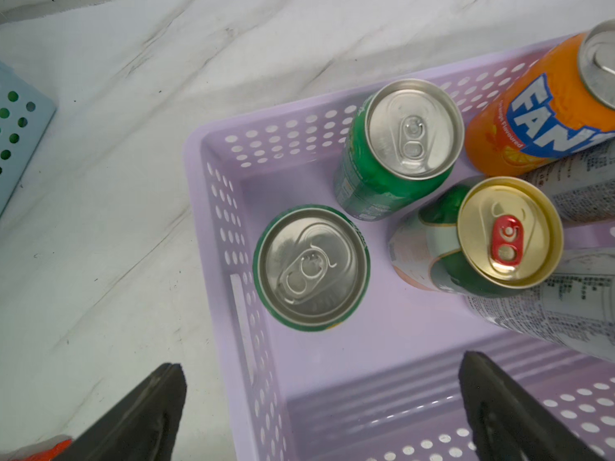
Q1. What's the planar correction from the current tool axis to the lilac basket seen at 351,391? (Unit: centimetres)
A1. It's 3.8 centimetres to the right and 14.0 centimetres down.

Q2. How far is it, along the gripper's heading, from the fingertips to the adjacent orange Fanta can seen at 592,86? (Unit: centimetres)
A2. Approximately 10.1 centimetres.

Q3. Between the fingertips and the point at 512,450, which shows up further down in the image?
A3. In the image, the point at 512,450 appears further down.

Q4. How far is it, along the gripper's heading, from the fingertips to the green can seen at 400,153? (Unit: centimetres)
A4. Approximately 8.1 centimetres.

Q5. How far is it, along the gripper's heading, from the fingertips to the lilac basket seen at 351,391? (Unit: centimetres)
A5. Approximately 8.2 centimetres.

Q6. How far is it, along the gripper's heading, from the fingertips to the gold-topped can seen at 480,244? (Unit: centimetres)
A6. Approximately 5.6 centimetres.

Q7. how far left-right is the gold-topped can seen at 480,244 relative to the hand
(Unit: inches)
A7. 3.5 inches to the right, approximately.

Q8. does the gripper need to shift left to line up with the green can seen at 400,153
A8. No

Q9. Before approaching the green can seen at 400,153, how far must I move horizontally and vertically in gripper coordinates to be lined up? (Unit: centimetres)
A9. The alignment correction needed for the green can seen at 400,153 in the gripper's frame is 5.0 centimetres to the right and 4.9 centimetres up.

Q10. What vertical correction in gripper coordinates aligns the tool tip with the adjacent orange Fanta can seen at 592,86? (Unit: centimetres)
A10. It's 7.9 centimetres up in the gripper's frame.

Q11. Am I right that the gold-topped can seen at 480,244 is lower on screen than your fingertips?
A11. No.

